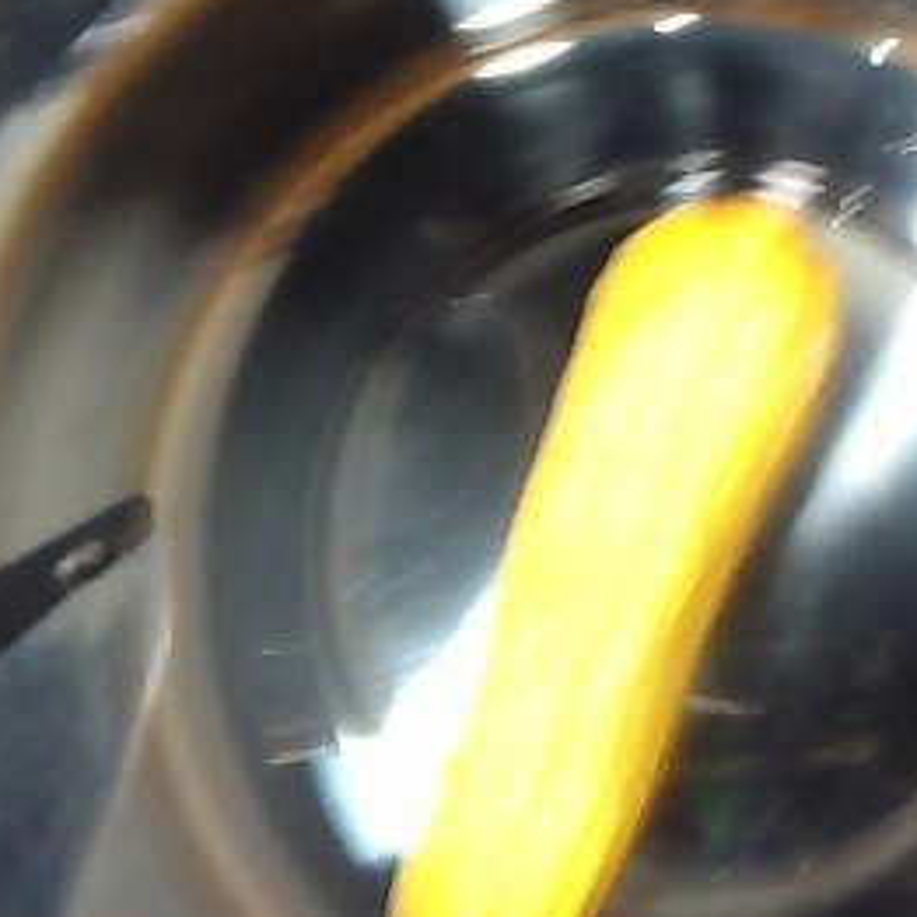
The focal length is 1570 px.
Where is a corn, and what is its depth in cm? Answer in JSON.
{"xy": [687, 397], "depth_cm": 24.7}
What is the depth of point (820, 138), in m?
0.297
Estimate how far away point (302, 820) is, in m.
0.274
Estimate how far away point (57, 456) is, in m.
0.257
